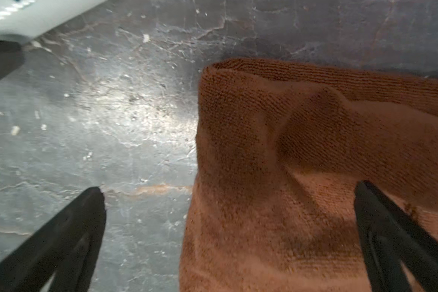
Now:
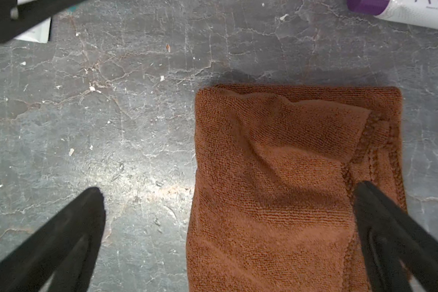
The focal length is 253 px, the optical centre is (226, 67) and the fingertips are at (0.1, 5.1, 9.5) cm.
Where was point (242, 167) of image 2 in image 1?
[270, 200]
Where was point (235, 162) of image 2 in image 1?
[261, 195]
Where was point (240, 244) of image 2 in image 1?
[258, 290]
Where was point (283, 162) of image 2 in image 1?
[325, 184]
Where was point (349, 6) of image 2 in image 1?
out of view
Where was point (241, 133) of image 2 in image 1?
[271, 145]
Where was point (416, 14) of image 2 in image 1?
out of view
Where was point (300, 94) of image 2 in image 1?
[361, 88]
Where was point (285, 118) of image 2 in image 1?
[345, 134]
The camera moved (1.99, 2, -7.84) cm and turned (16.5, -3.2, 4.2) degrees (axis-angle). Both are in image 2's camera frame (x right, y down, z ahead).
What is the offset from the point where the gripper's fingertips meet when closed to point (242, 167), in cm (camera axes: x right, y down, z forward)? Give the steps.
In image 1: (270, 200)
Lens distortion: small
Corrected for the turn = (270, 200) rotated by (-16.5, 3.2, -4.2) degrees = (312, 311)
Shift in y = 311 - 167 = 144 px
Pixels from centre = 311 - 67 = 244 px
Depth = (focal length · move down - pixels from centre · move ahead) / shift = (253 · 2 - 244 · (-7.84)) / 144 = (506 - (-1912.96)) / 144 = 2418.96 / 144 = 16.8 cm
Right of the camera ≈ 1.0 cm
Down from the camera ≈ 6.2 cm
Offset = (right, down, depth) - fingertips = (1.0, 6.2, 16.8) - (0.1, 5.1, 9.5) = (0.9, 1.1, 7.3) cm
Between the fingers? no
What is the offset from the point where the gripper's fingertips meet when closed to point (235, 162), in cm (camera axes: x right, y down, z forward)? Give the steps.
In image 1: (261, 195)
Lens distortion: small
Corrected for the turn = (261, 195) rotated by (-16.5, 3.2, -4.2) degrees = (300, 304)
Shift in y = 304 - 162 = 142 px
Pixels from centre = 304 - 67 = 237 px
Depth = (focal length · move down - pixels from centre · move ahead) / shift = (253 · 2 - 237 · (-7.84)) / 142 = (506 - (-1858.08)) / 142 = 2364.08 / 142 = 16.6 cm
Right of the camera ≈ 0.6 cm
Down from the camera ≈ 5.9 cm
Offset = (right, down, depth) - fingertips = (0.6, 5.9, 16.6) - (0.1, 5.1, 9.5) = (0.5, 0.8, 7.1) cm
Between the fingers? no
